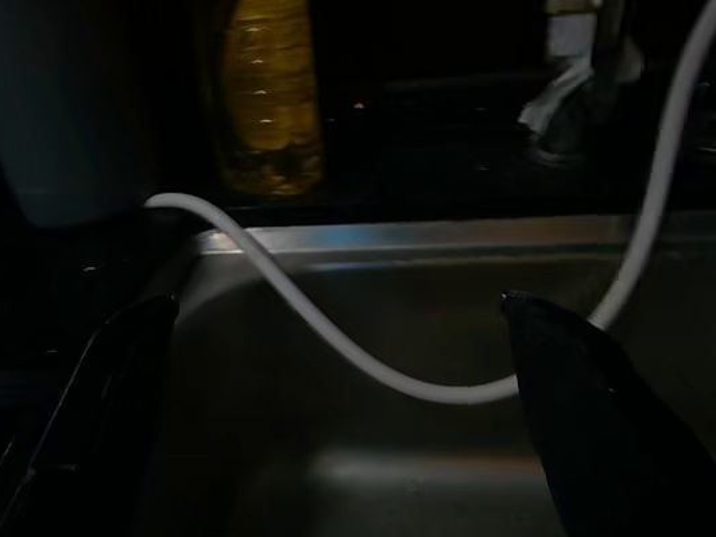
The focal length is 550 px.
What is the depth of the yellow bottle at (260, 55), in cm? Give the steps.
Real span ≈ 7.8 cm
Endpoints: (204, 62), (310, 50)
Span in pixels = √((310 - 204)² + (62 - 50)²) = 107 px
Depth = focal length × real span / span in pixels = 550 × 7.8 / 107 = 40.1 cm
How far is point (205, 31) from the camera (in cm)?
38.8
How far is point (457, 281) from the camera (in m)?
0.368
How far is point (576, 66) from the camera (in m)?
0.325
